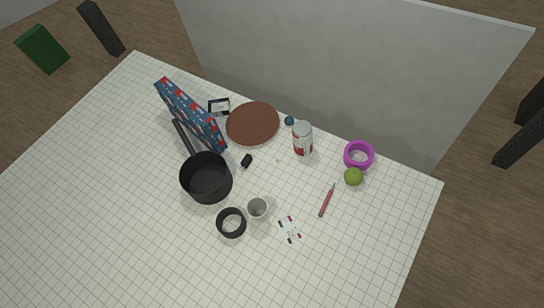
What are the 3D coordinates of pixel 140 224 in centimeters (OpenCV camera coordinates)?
(-46.2, 24.9, 108.9)

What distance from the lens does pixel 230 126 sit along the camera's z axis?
48.71 inches

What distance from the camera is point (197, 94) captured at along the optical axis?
136.4cm

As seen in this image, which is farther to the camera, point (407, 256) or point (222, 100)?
point (222, 100)

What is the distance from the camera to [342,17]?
1163 mm

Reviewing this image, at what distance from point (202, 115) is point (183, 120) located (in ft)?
0.577

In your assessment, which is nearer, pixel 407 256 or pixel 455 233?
pixel 407 256

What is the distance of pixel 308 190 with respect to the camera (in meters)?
1.079

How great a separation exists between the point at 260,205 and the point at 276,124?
0.343 meters

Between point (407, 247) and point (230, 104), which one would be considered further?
point (230, 104)

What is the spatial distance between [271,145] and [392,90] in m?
0.579

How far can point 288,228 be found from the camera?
40.19 inches

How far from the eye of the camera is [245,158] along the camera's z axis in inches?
44.48

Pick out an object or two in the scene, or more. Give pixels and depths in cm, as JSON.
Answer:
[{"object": "box", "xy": [219, 107], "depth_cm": 127.1}, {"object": "plate", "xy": [252, 123], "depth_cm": 124.5}]

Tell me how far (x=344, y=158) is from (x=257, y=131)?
1.170 ft

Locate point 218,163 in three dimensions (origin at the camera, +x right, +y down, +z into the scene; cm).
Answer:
(-20.1, 3.7, 116.6)

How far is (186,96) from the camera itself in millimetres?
1101

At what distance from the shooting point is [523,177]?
1.835m
